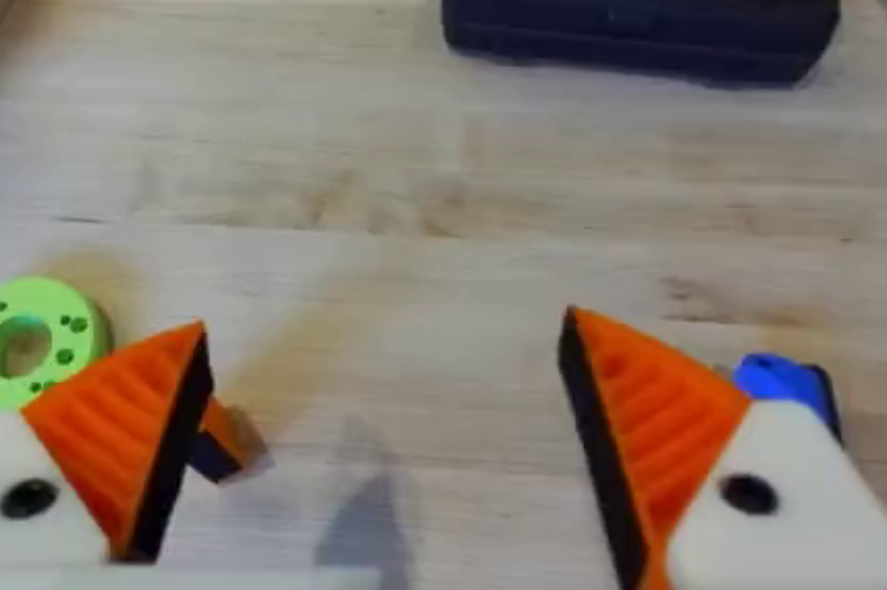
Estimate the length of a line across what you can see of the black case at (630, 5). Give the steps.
Actual span ≈ 22.6 cm
Endpoints: (443, 5), (838, 5)
Span in the image = 838 − 443 = 395 px
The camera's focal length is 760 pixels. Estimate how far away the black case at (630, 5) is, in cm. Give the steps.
Distance from the camera = focal length × actual span / span in the image = 760 × 22.6 / 395 = 43.5 cm
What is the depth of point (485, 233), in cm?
45.5
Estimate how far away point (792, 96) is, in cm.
48.0
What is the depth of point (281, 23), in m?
0.536
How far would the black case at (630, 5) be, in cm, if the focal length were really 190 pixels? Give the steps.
Distance from the camera = focal length × actual span / span in the image = 190 × 22.6 / 395 = 10.9 cm
